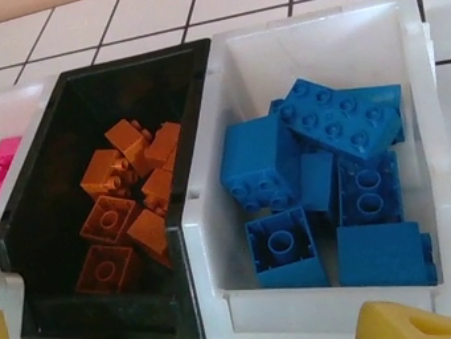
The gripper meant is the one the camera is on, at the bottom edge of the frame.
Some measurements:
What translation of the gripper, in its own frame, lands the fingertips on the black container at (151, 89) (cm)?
Move the gripper 1.5 cm left, 6.0 cm down and 28.2 cm forward.
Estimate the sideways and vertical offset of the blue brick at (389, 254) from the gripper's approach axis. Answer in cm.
The alignment correction needed for the blue brick at (389, 254) in the end effector's frame is 10.2 cm right and 8.4 cm down.
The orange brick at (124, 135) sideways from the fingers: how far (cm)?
3.4 cm left or so.
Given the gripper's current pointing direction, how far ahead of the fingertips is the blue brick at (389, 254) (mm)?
The blue brick at (389, 254) is 127 mm ahead.
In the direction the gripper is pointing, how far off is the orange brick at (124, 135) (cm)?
About 27.6 cm.
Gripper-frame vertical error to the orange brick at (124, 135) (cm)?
The gripper's vertical error to the orange brick at (124, 135), expressed in its own frame, is 9.4 cm down.
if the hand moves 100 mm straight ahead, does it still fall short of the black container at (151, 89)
yes
